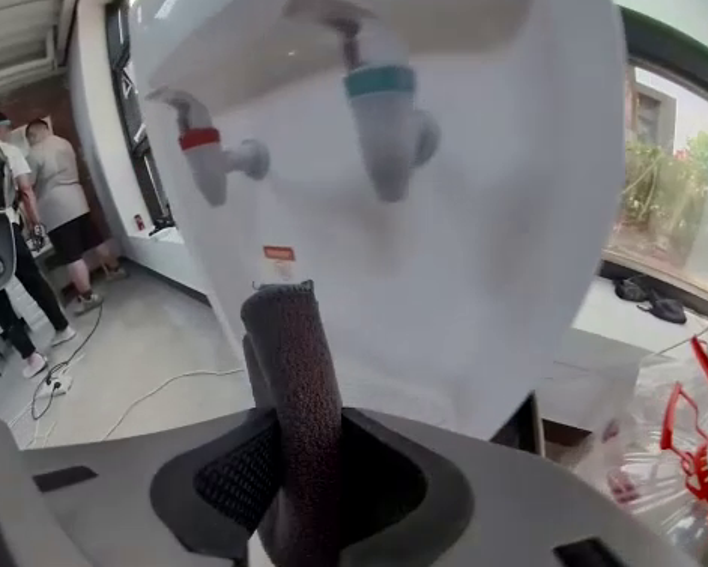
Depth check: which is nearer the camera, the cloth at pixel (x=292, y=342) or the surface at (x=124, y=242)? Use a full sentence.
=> When the cloth at pixel (x=292, y=342) and the surface at (x=124, y=242) are compared by distance to the camera, the closer is the cloth at pixel (x=292, y=342).
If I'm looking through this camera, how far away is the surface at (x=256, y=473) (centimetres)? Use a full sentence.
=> The depth of the surface at (x=256, y=473) is 6.5 cm.
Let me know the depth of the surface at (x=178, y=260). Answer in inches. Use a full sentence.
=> The camera sees the surface at (x=178, y=260) at a depth of 42.3 in.
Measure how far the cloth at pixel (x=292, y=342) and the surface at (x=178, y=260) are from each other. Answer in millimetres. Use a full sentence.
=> In the real scene, the cloth at pixel (x=292, y=342) and the surface at (x=178, y=260) are separated by 1398 mm, point to point.
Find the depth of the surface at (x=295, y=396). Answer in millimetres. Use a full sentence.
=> Looking through the camera, the surface at (x=295, y=396) is about 84 mm away.
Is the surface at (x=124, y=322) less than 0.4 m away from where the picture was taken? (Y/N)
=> N
